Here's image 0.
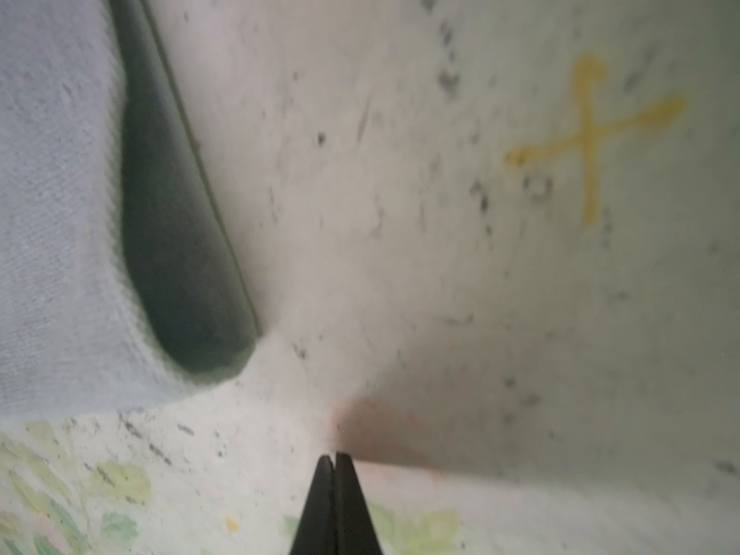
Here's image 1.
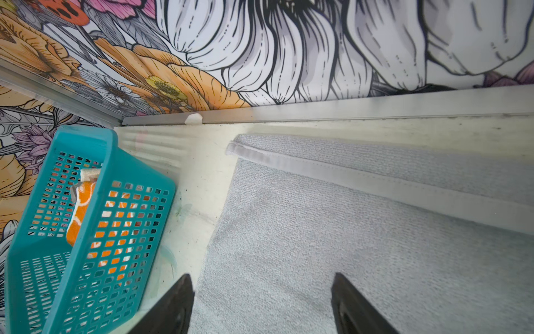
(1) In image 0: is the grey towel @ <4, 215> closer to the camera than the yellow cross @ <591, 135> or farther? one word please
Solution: farther
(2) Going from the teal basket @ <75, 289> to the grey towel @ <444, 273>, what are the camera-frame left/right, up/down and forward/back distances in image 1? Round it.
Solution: right 0.30 m, then up 0.05 m, then back 0.07 m
